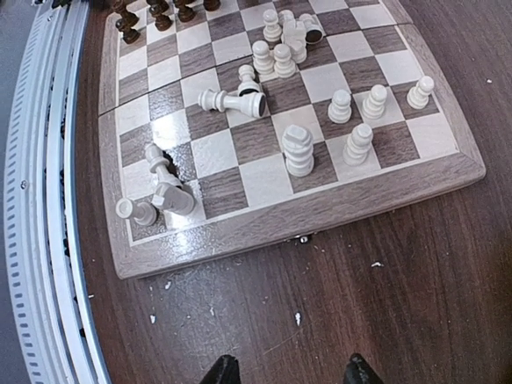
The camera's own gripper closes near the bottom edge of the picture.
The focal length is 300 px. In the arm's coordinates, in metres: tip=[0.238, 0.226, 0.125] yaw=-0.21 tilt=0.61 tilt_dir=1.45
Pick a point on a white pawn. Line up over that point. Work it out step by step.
White pawn: at (418, 96)
Going straight down, the gripper lands at: (299, 316)
Offset right in the image ~ 0.089 m
Offset up in the image ~ 0.149 m
Image right, in the arm's axes = (cos(yaw), sin(yaw)) = (cos(-0.21), sin(-0.21)) = (0.978, -0.208)
Image up, in the arm's axes = (-sin(yaw), cos(yaw)) = (0.208, 0.978)
Move = offset right * image right + offset up * image up = 0.089 * (0.978, -0.208) + 0.149 * (0.208, 0.978) = (0.118, 0.127) m
Goal = tip + move = (0.238, 0.226) + (0.118, 0.127) = (0.356, 0.353) m
Distance to move = sqrt(0.118**2 + 0.127**2) = 0.173 m
Lined up to begin with (within 0.02 m)? 0.173 >= 0.02, so no
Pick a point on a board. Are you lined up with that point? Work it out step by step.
Board: at (225, 155)
Going straight down, the gripper lands at: (299, 316)
Offset right in the image ~ -0.048 m
Offset up in the image ~ 0.111 m
Image right, in the arm's axes = (cos(yaw), sin(yaw)) = (cos(-0.21), sin(-0.21)) = (0.978, -0.208)
Image up, in the arm's axes = (-sin(yaw), cos(yaw)) = (0.208, 0.978)
Move = offset right * image right + offset up * image up = -0.048 * (0.978, -0.208) + 0.111 * (0.208, 0.978) = (-0.024, 0.119) m
Goal = tip + move = (0.238, 0.226) + (-0.024, 0.119) = (0.214, 0.345) m
Distance to move = sqrt((-0.024)**2 + 0.119**2) = 0.121 m
Lined up (within 0.02 m)? 0.121 >= 0.02, so no
